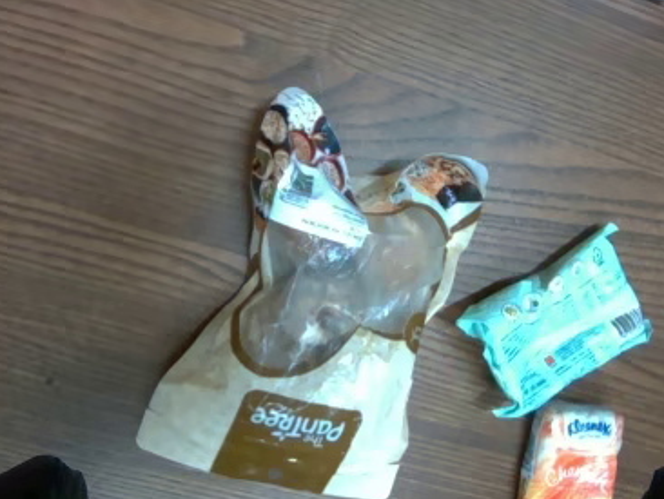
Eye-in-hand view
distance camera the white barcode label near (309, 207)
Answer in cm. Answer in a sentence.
In this image, the depth of the white barcode label near (309, 207) is roughly 29.0 centimetres.
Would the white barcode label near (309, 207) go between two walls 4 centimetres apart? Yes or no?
yes
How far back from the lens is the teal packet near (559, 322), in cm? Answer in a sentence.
From the viewpoint of this photo, the teal packet near (559, 322) is 35.2 centimetres away.
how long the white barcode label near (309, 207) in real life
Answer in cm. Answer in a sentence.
A ruler laid along the white barcode label near (309, 207) would read about 4.6 centimetres.
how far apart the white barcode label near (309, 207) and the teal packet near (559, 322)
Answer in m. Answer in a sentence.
The distance from the white barcode label near (309, 207) to the teal packet near (559, 322) is 0.168 metres.
